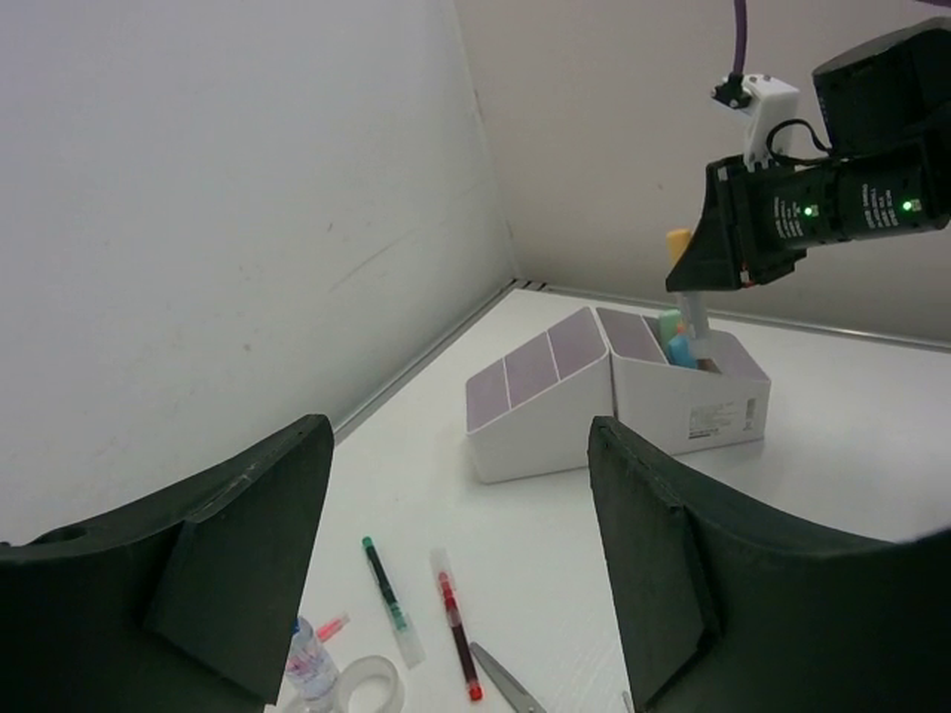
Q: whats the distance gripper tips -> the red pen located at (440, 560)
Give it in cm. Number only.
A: 41
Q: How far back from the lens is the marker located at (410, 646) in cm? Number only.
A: 46
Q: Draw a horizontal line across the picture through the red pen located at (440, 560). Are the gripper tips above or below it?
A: above
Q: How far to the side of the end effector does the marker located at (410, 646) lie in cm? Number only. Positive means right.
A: -5
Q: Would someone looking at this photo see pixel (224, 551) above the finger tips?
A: no
